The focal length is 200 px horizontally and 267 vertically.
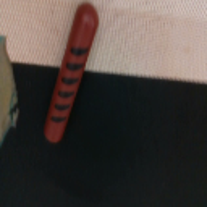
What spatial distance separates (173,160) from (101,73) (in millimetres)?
119

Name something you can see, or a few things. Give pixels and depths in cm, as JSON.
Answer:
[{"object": "sausage", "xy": [72, 73], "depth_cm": 17.2}]

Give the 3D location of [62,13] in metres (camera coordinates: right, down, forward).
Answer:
(-0.036, -0.060, 0.173)

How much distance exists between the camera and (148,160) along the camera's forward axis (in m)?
0.233

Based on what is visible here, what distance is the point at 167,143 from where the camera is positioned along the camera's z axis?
223mm

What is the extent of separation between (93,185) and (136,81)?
4.57 inches

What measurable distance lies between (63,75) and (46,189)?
13.2 cm

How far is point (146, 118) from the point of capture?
21.1 cm

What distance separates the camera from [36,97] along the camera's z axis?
0.203 m

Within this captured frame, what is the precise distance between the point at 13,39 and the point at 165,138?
0.565 feet

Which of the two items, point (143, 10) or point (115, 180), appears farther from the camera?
point (115, 180)

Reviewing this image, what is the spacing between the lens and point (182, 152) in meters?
0.229

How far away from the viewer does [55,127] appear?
7.57 inches

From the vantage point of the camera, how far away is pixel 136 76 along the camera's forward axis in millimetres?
193

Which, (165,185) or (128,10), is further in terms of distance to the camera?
(165,185)

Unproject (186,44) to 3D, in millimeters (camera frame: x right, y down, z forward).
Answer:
(76, -42, 181)

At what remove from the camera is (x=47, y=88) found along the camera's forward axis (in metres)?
0.199
